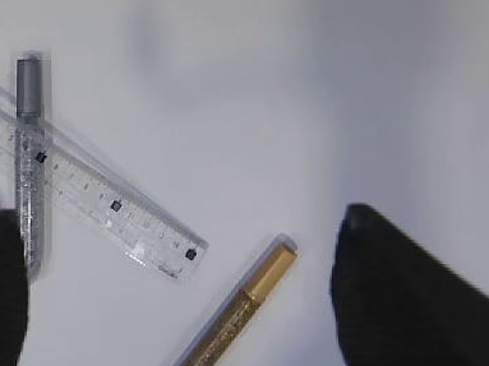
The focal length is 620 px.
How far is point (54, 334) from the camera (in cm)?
37.0
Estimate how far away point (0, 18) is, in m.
0.362
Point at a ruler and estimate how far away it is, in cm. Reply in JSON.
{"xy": [82, 188], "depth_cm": 35.2}
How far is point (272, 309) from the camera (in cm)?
34.8
